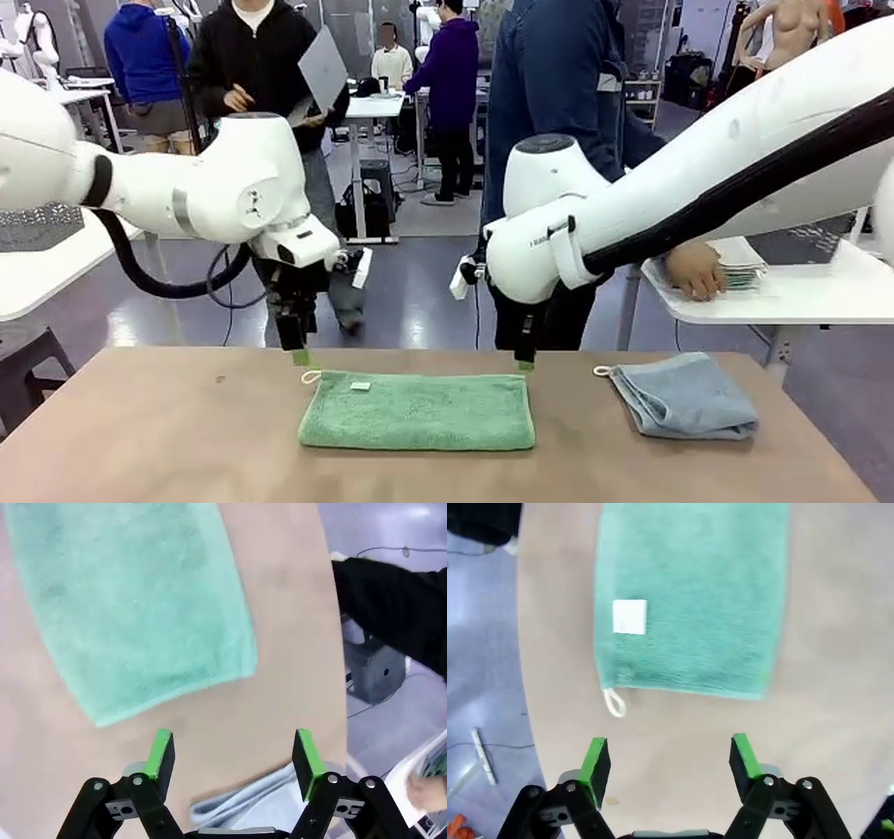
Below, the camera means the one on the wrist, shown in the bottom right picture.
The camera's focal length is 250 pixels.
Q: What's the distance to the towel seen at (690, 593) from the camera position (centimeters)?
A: 22 cm
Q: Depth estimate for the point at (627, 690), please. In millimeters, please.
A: 261 mm
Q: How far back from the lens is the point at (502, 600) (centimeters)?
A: 112 cm
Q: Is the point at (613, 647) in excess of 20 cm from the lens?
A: yes
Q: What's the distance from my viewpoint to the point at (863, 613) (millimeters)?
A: 217 mm
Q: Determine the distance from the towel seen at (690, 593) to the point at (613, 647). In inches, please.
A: 4 in
